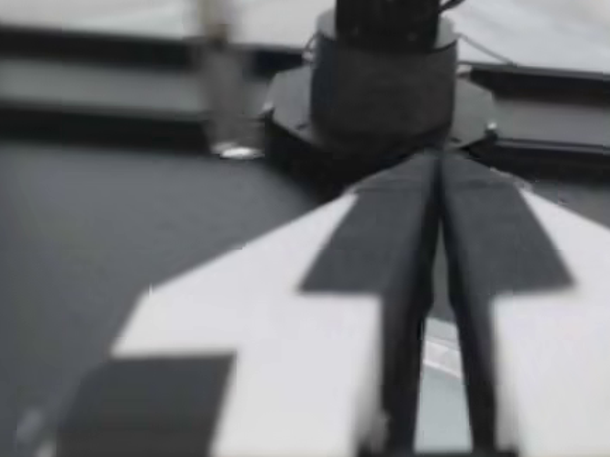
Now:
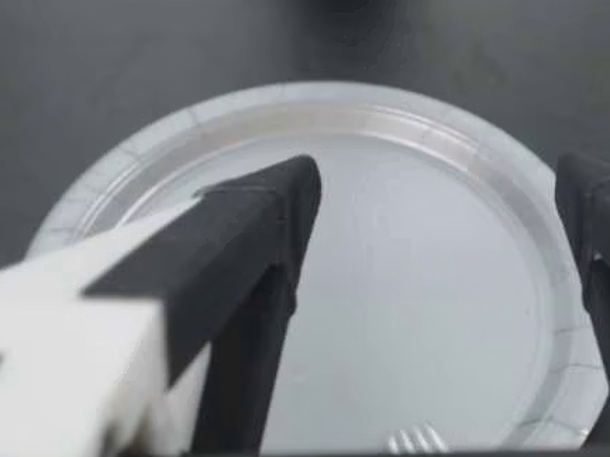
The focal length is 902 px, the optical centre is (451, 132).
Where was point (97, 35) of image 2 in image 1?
[159, 272]
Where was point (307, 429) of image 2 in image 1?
out of view
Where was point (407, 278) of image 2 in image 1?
out of view
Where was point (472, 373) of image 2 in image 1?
out of view
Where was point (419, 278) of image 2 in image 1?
out of view
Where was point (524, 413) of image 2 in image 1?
out of view
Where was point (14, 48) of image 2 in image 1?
[87, 281]
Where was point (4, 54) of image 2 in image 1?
[78, 286]
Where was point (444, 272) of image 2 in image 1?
out of view
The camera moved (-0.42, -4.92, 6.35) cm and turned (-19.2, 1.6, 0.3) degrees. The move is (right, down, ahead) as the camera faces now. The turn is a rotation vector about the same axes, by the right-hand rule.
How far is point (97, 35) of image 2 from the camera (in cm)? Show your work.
In image 1: (159, 272)
Lens distortion: small
Without the rotation = (159, 272) rotated by (19.2, -1.6, -0.3) degrees = (129, -32)
Disparity in y = -32 - 35 = -67 px
Pixels from centre = -32 - 132 = -164 px
Depth = (focal length * move down - pixels from centre * move ahead) / disparity = (902 * (-4.92) - (-164) * 6.35) / (-67) = (-4437.84 - (-1041.4)) / (-67) = -3396.44 / (-67) = 50.7 cm
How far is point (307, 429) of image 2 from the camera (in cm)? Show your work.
In image 1: out of view, so can't triangulate
Depth by eye ~ 35.7 cm
